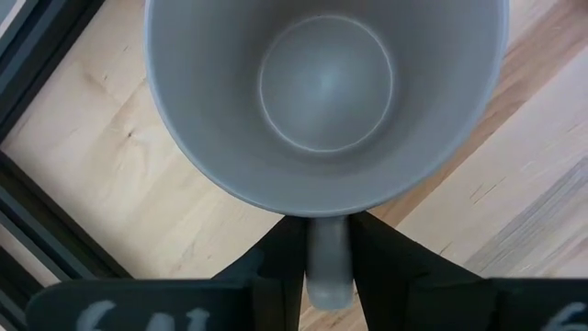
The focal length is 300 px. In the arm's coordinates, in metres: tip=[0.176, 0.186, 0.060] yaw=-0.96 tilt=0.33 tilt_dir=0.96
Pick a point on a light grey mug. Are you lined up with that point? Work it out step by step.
Light grey mug: pixel (322, 95)
Going straight down, the gripper lands at: (324, 220)
Offset right in the image ≈ -0.002 m
Offset up in the image ≈ 0.050 m
Image right, in the arm's axes = (cos(yaw), sin(yaw)) = (cos(-0.96), sin(-0.96)) = (0.574, -0.819)
Image up, in the arm's axes = (-sin(yaw), cos(yaw)) = (0.819, 0.574)
Move = offset right × image right + offset up × image up = -0.002 × (0.574, -0.819) + 0.050 × (0.819, 0.574) = (0.040, 0.030) m
Goal = tip + move = (0.176, 0.186) + (0.040, 0.030) = (0.216, 0.216) m
Length of the move = √(0.040² + 0.030²) = 0.050 m
Lined up (within 0.02 m)? 0.050 ≥ 0.02, so no
